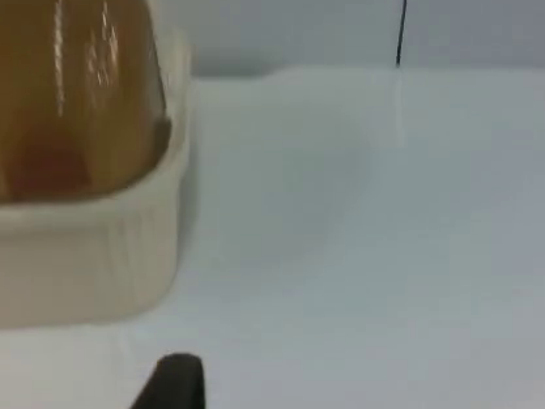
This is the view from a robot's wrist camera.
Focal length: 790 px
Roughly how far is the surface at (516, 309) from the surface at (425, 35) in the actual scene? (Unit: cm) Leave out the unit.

34.9

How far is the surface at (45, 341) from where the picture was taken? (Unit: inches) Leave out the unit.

22.6

